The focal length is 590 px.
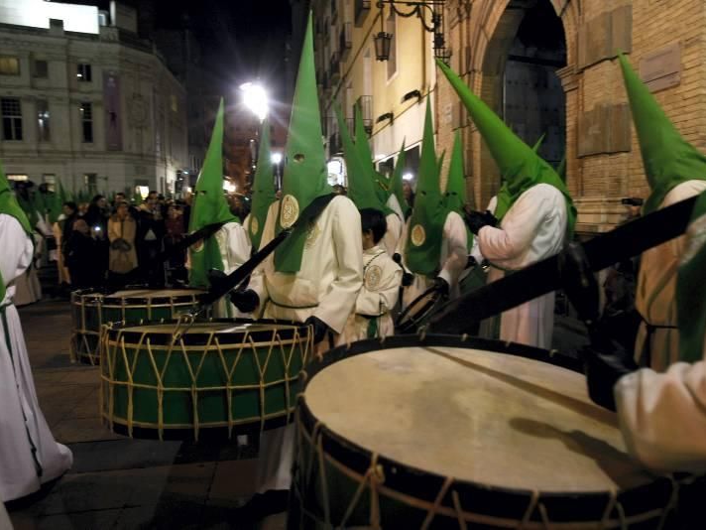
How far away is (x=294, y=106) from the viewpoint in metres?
3.64

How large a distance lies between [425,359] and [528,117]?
1280cm

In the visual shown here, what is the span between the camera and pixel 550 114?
45.7 feet

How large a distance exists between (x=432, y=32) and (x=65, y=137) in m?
38.0

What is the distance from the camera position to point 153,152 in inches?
1856

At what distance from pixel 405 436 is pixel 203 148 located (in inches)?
3123

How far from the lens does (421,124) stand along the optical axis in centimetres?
1456

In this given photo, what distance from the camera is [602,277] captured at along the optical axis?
23.3 ft

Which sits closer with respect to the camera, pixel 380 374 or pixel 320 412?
pixel 320 412

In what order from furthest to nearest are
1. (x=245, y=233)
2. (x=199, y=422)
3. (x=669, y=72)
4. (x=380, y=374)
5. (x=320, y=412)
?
1. (x=669, y=72)
2. (x=245, y=233)
3. (x=199, y=422)
4. (x=380, y=374)
5. (x=320, y=412)

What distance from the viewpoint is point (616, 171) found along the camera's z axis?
8.08 metres

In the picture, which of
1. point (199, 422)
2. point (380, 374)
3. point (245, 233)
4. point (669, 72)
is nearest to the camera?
point (380, 374)

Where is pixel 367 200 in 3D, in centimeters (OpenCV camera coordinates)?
(12, -55, 499)

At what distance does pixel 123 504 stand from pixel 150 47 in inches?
1922

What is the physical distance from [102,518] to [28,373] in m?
1.23

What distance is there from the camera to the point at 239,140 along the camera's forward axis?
20273 millimetres

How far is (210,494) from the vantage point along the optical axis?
3.67 meters

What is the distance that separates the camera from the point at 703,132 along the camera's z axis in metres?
6.66

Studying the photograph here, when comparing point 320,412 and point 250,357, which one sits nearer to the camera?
point 320,412

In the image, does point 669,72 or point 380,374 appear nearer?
point 380,374

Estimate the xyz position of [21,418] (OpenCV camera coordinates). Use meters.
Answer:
(-2.06, 0.95, 3.69)

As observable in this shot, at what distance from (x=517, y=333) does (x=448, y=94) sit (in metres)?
9.31

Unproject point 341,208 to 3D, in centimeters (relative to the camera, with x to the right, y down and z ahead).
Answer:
(-7, -33, 343)
